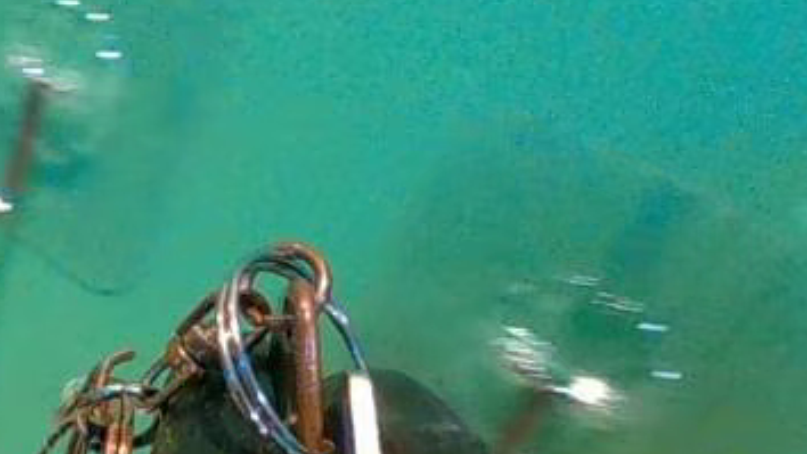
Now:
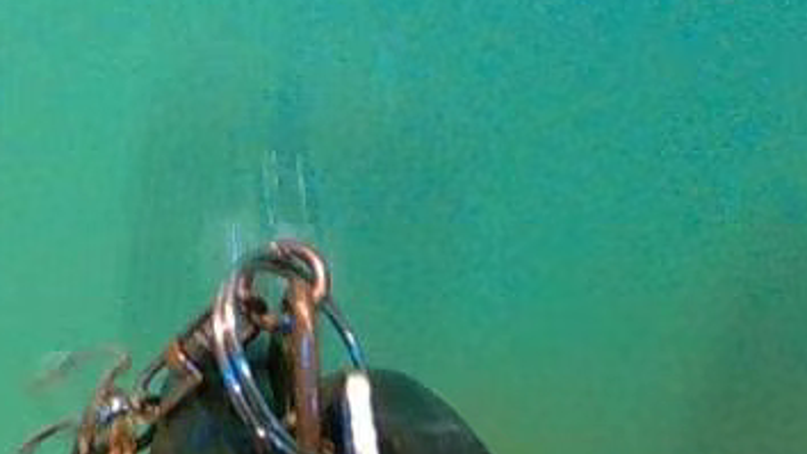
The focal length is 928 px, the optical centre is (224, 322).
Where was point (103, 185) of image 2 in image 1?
[358, 225]
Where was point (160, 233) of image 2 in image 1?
[414, 302]
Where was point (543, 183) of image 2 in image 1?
out of view
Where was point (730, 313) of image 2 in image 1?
out of view
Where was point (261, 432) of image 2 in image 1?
on the gripper
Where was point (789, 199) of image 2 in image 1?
out of view
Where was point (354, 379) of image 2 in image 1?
on the gripper
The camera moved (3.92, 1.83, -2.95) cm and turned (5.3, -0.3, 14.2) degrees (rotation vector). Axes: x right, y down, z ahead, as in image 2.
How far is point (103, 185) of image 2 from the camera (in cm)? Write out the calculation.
Match in image 1: (358, 225)
Lens distortion: small
Without the rotation = (358, 225) rotated by (-5.3, 0.3, -14.2) degrees = (345, 280)
Parallax in x = 345 - 103 = 242 px
Pixels from centre = 345 - 224 = 121 px
Depth = (focal length × move right - pixels from centre × move ahead) / parallax = (928 × 3.92 - 121 × (-2.95)) / 242 = (3637.76 - (-356.95)) / 242 = 3994.71 / 242 = 16.5 cm
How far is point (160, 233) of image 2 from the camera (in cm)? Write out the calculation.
Match in image 1: (414, 302)
Lens distortion: small
Without the rotation = (414, 302) rotated by (-5.3, 0.3, -14.2) degrees = (419, 340)
Parallax in x = 419 - 160 = 259 px
Pixels from centre = 419 - 224 = 195 px
Depth = (focal length × move right - pixels from centre × move ahead) / parallax = (928 × 3.92 - 195 × (-2.95)) / 259 = (3637.76 - (-575.25)) / 259 = 4213.01 / 259 = 16.3 cm
